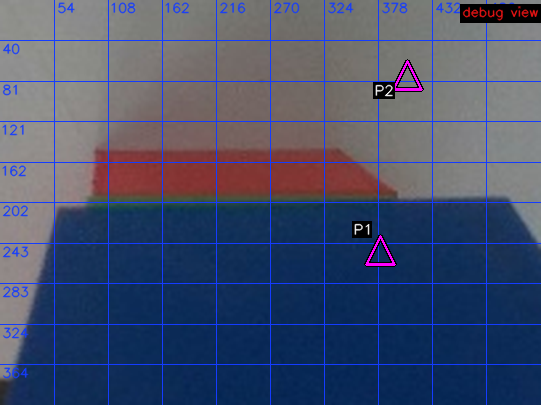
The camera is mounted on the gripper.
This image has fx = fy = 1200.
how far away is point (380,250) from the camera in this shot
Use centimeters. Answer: ~13.3 centimeters
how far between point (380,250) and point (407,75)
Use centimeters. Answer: ~11.4 centimeters
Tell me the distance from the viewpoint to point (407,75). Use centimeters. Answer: ~24.2 centimeters
